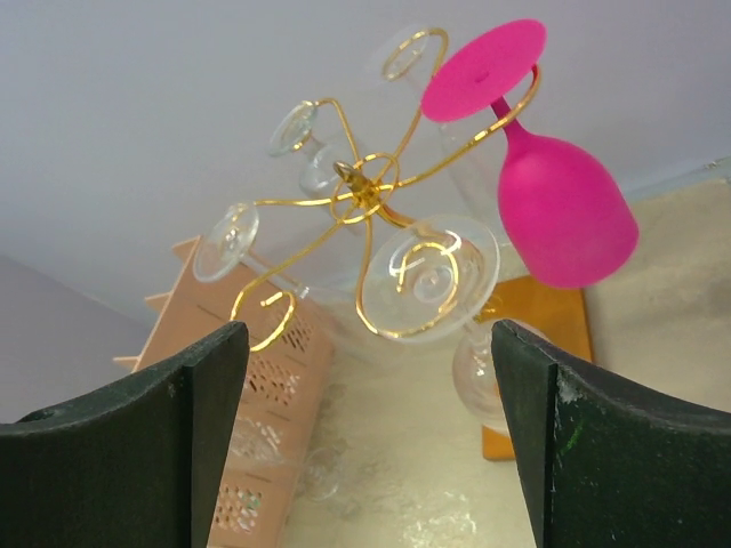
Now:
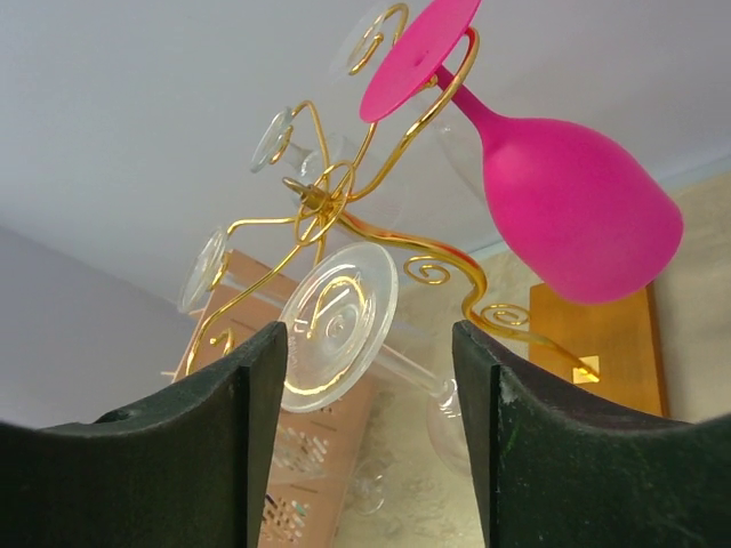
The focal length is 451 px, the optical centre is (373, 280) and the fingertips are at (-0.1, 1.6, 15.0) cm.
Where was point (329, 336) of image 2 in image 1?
[419, 291]
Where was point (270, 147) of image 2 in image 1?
[292, 136]
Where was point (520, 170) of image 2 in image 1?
[536, 177]
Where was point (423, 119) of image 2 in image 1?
[491, 128]
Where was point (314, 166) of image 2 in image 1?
[328, 158]
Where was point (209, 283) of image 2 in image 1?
[240, 256]
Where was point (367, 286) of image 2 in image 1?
[469, 250]
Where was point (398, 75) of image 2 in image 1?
[458, 88]
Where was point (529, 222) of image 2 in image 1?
[536, 220]
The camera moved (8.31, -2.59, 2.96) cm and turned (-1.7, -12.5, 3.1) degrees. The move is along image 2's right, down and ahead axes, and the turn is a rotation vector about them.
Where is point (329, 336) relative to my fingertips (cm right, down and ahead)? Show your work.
Same point in image 1: (419, 291)
Lens distortion: small
Without the rotation = (419, 291) rotated by (1.7, 12.5, -3.1) degrees = (522, 272)
Shift in x = 522 - 329 = 193 px
Pixels from centre = 522 - 373 = 149 px
Depth = (focal length × move right - pixels from centre × move ahead) / shift = (451 × 8.31 - 149 × 2.96) / 193 = (3747.81 - 441.04) / 193 = 3306.77 / 193 = 17.1 cm
Right of the camera = (x - centre x) × depth / focal length = (329 - 373) × 17.1 / 451 = -1.7 cm
Down from the camera = (y - centre y) × depth / focal length = (336 - 280) × 17.1 / 451 = 2.1 cm
From the fingertips = (right, down, depth) - fingertips = (-1.7, 2.1, 17.1) - (-0.1, 1.6, 15.0) = (-1.6, 0.5, 2.1) cm
Between the fingers? no
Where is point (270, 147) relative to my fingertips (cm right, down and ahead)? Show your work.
Same point in image 1: (292, 136)
Lens distortion: small
Without the rotation = (292, 136) rotated by (1.7, 12.5, -3.1) degrees = (383, 126)
Shift in x = 383 - 270 = 113 px
Pixels from centre = 383 - 373 = 10 px
Depth = (focal length × move right - pixels from centre × move ahead) / shift = (451 × 8.31 - 10 × 2.96) / 113 = (3747.81 - 29.6) / 113 = 3718.21 / 113 = 32.9 cm
Right of the camera = (x - centre x) × depth / focal length = (270 - 373) × 32.9 / 451 = -7.5 cm
Down from the camera = (y - centre y) × depth / focal length = (147 - 280) × 32.9 / 451 = -9.7 cm
From the fingertips = (right, down, depth) - fingertips = (-7.5, -9.7, 32.9) - (-0.1, 1.6, 15.0) = (-7.4, -11.3, 17.9) cm
Between the fingers? no
